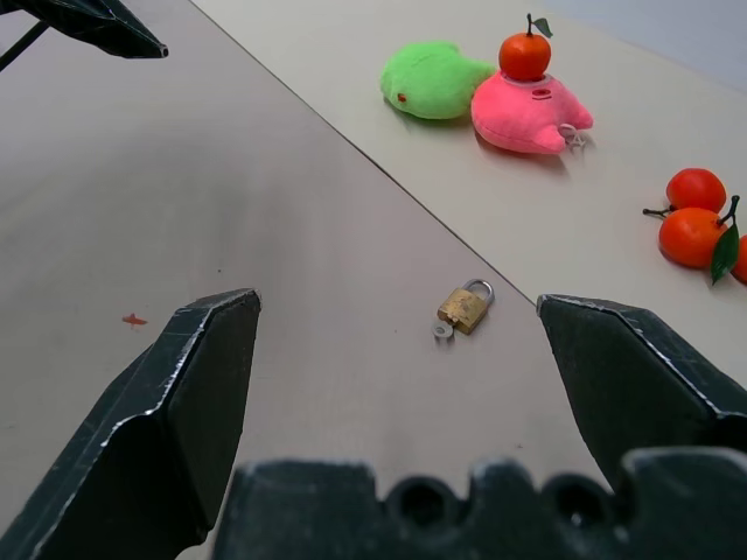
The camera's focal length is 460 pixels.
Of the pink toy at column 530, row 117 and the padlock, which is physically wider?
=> The pink toy
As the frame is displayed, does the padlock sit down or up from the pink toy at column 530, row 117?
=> Down
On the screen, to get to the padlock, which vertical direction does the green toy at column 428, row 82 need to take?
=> Down
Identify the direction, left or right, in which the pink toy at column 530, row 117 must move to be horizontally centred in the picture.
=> Left
